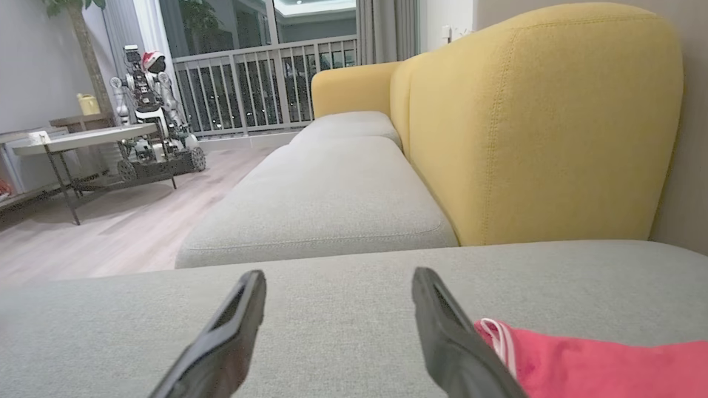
Determine whether the surface at (165, 179) is positioned farther from the camera than the surface at (319, 49).
no
Is the surface at (245, 91) less than 9.1 metres out from the lens?
yes
What depth does the camera see the surface at (150, 360) at?
0.31 metres
Is the surface at (242, 11) nearer the camera than the surface at (348, 194), or is it the reverse?
the surface at (348, 194)
Tell me how far into the scene the surface at (277, 188) sits, measured from the camera.
0.92 metres
What's the spatial distance between the surface at (245, 91) and the surface at (277, 188)?
3.47 metres
How far is the surface at (348, 194) from the surface at (150, 360)?
0.57 metres
